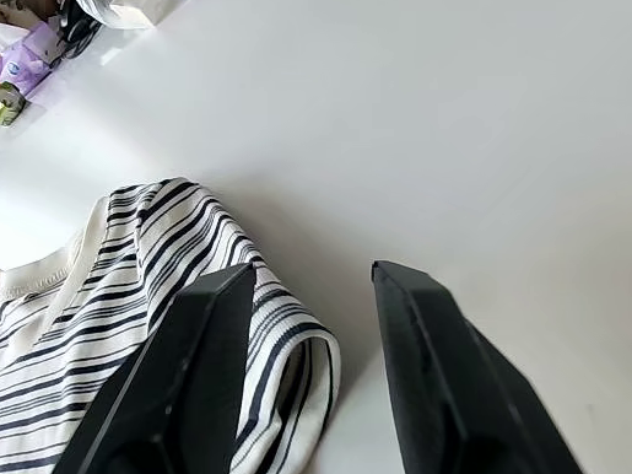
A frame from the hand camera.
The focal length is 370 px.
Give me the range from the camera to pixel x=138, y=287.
around 185 millimeters
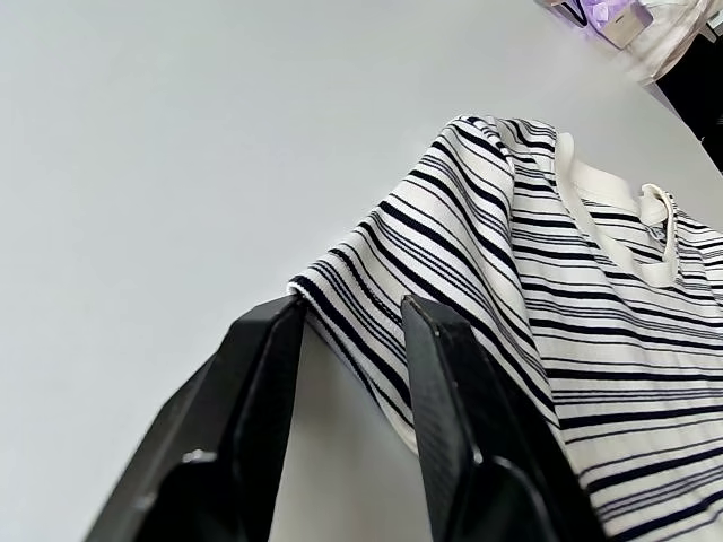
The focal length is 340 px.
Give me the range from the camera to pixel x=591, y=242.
around 185 millimeters
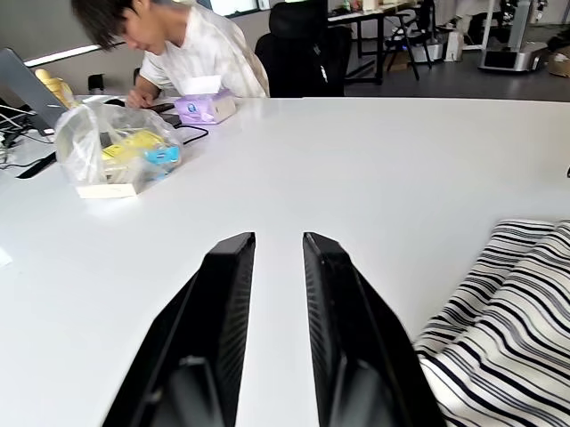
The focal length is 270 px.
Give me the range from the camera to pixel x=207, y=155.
around 536 millimeters
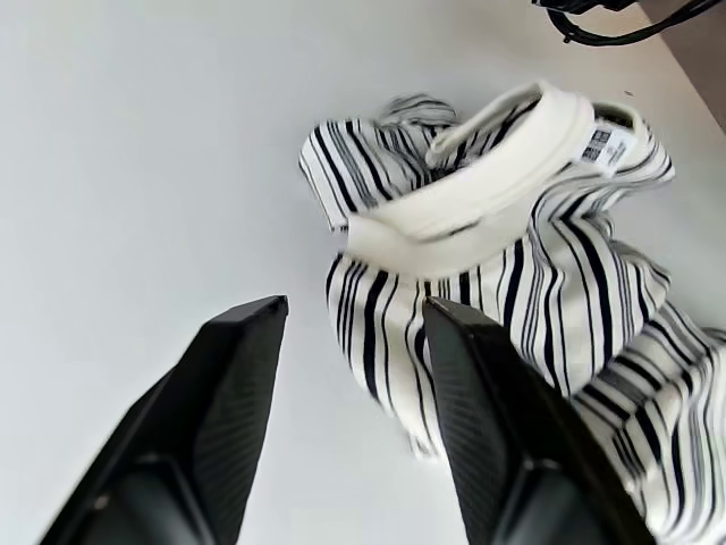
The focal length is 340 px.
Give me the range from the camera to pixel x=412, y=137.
around 201 millimeters
